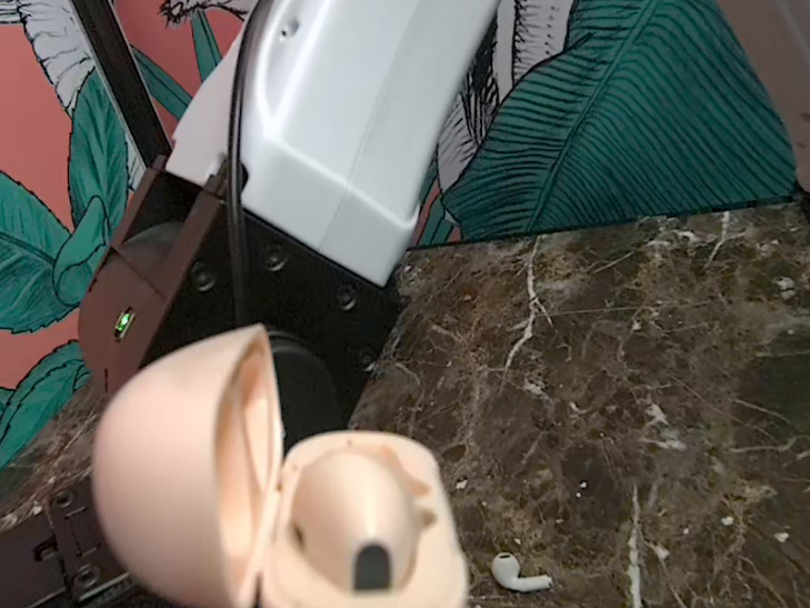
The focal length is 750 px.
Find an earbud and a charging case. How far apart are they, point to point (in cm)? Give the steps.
Earbud: at (368, 534), depth ≈ 7.1 cm
Charging case: at (197, 478), depth ≈ 7.9 cm
Offset across the image ≈ 1.8 cm
Depth offset = 7.9 − 7.1 = 0.8 cm
Total distance = √(offset across the image² + depth offset²) = √(1.8² + 0.8²) = 2.0 cm
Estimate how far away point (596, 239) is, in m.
0.706
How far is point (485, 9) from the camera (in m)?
0.186
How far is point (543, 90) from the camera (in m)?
0.771
